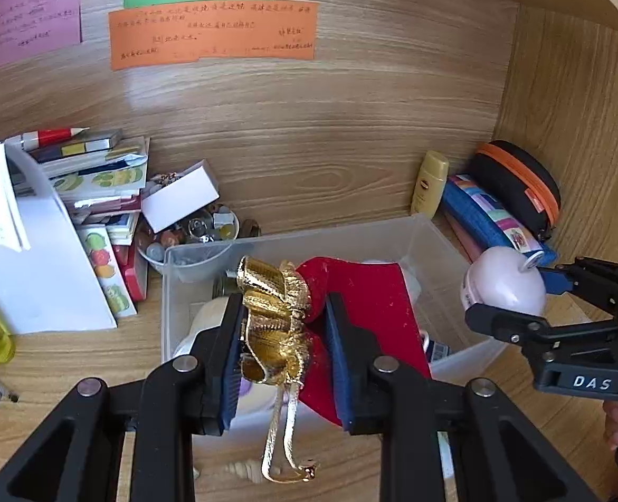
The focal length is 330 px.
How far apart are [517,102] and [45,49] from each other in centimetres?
60.1

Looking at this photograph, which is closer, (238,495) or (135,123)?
(238,495)

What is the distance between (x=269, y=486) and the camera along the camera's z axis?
187mm

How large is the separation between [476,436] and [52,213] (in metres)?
0.259

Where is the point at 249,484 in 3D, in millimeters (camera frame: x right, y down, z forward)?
(-39, 169, 187)

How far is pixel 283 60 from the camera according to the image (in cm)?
29.0

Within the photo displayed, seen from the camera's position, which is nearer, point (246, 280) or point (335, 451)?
point (246, 280)

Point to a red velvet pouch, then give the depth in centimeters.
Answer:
(372, 302), 13.7 centimeters

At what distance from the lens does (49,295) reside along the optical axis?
0.224 meters

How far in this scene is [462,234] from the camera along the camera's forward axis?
413 mm

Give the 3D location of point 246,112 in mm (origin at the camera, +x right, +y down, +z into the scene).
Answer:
(-65, -145, 314)

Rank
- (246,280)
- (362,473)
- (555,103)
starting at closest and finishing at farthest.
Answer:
(246,280)
(362,473)
(555,103)

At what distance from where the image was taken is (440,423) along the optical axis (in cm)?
7.0

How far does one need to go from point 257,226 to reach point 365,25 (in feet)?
0.884

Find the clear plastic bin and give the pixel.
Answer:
(393, 231)

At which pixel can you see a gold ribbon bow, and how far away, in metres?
(275, 318), 0.102 metres

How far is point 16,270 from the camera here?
19.6cm

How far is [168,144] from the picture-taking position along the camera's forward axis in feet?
1.001

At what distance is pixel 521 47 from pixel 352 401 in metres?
0.517

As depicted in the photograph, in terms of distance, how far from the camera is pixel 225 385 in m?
0.077
